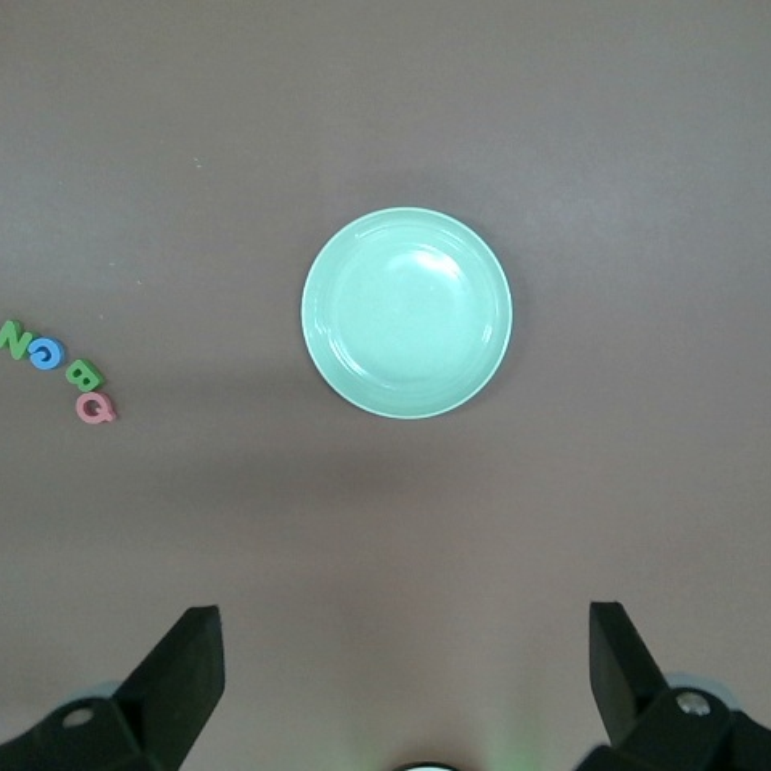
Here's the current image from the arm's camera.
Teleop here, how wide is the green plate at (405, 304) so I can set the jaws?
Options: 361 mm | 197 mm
197 mm
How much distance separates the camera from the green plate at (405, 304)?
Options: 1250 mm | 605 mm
605 mm
